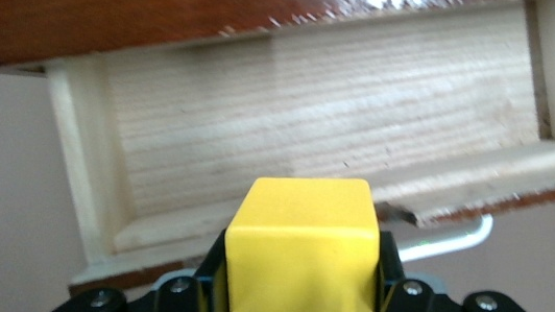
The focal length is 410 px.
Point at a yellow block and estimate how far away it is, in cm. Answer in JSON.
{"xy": [303, 239], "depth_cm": 13.3}
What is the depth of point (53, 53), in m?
0.18
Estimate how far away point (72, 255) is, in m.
0.29
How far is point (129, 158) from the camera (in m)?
0.27
